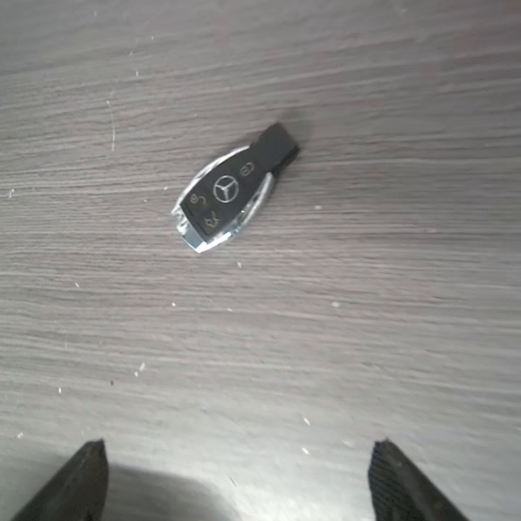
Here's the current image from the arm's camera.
Query: The car key seen at 227,192, left or right of the fingertips, and how much?
Result: Around 14mm left.
Query: What's the along-axis gap between the gripper tips and the car key seen at 227,192?
Result: Estimated 116mm.
